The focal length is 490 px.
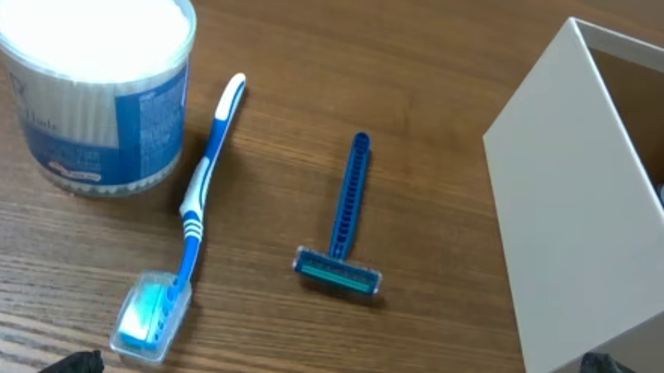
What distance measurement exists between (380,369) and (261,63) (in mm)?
219

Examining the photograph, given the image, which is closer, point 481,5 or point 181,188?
point 181,188

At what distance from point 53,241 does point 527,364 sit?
0.784 feet

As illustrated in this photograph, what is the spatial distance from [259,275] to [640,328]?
6.62 inches

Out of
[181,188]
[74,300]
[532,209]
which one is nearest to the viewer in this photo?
[74,300]

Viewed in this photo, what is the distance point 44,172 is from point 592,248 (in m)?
0.26

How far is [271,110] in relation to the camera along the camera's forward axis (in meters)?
0.32

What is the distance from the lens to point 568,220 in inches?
9.78

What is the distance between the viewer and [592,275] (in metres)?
0.22

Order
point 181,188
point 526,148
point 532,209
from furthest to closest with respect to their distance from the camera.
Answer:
point 526,148 → point 532,209 → point 181,188

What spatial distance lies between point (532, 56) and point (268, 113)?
290 millimetres

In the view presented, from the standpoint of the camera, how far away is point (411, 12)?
1.488 feet

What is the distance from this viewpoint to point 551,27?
52.4 centimetres

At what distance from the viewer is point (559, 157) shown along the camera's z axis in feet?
0.88

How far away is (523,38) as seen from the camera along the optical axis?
487 mm

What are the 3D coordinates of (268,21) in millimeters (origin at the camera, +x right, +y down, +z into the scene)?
(-48, -125, 378)

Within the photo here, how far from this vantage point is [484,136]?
14.22 inches

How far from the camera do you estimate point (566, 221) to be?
24.9 centimetres

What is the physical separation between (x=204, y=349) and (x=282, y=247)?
0.215ft

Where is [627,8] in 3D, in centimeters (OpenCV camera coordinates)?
(36.3, -22.0, 59.7)

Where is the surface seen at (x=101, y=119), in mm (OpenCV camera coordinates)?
(-95, -27, 204)

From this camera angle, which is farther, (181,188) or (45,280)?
(181,188)

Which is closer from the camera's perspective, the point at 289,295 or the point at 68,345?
the point at 68,345
